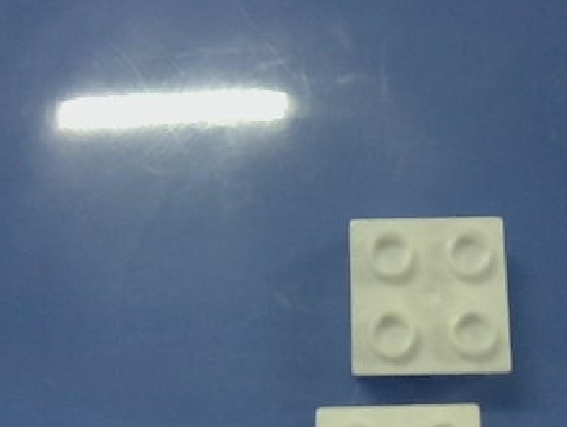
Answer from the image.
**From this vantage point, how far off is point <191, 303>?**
Roughly 6.9 inches

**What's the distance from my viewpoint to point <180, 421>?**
Roughly 6.7 inches

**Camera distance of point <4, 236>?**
Roughly 7.3 inches

